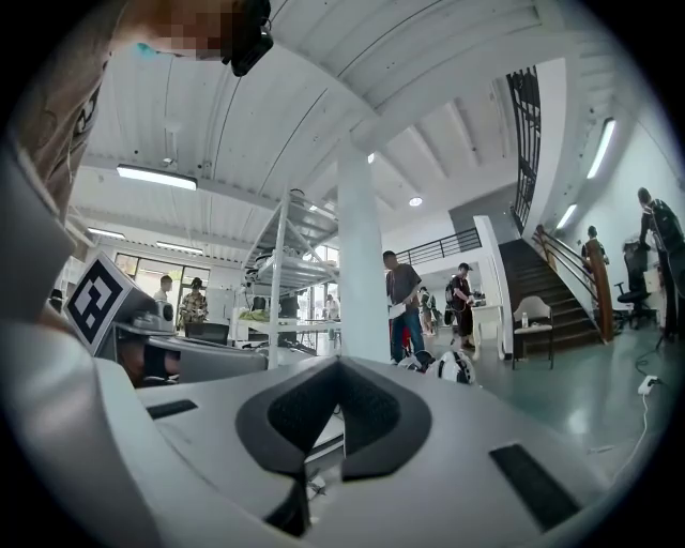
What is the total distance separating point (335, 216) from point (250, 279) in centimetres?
79.8

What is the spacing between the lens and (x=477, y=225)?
147.03 inches

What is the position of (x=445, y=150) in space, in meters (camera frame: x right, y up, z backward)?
(3.287, 3.818, -3.770)

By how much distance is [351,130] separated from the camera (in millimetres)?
1265

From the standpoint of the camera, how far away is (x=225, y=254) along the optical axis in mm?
4077

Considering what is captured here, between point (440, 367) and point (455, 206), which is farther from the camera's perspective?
point (455, 206)

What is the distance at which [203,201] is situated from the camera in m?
1.997

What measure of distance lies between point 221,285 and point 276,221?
451.2 centimetres

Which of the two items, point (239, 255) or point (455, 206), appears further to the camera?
point (455, 206)

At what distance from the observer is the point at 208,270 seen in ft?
14.051

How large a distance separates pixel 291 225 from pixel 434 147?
5.476 m

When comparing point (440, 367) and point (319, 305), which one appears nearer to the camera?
point (440, 367)

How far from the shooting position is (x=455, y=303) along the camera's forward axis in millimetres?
2347

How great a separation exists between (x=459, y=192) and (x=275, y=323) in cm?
677.8

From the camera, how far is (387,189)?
5238 mm

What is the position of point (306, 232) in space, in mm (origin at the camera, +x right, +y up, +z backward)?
(-299, 357, -1397)

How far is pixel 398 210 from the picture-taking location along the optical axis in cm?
646.1

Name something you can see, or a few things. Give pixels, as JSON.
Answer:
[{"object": "staircase", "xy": [558, 289]}]
